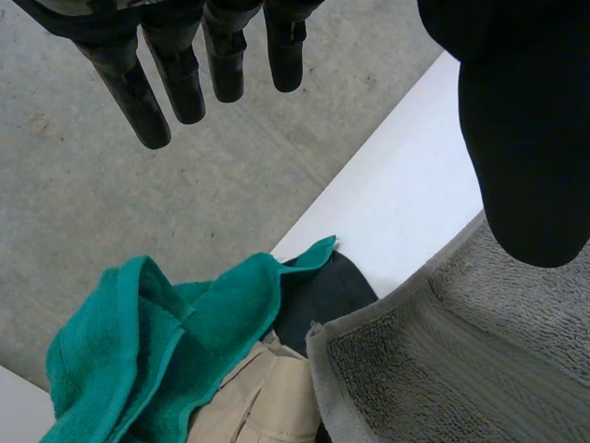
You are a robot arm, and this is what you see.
more distant: the spot at (355, 285) or the spot at (222, 185) = The spot at (222, 185).
farther from camera (the spot at (309, 43) vs the spot at (146, 350)) = The spot at (309, 43).
measured depth of the spot at (379, 129) = 70.1 cm.
depth of the spot at (24, 223) = 56.1 cm.
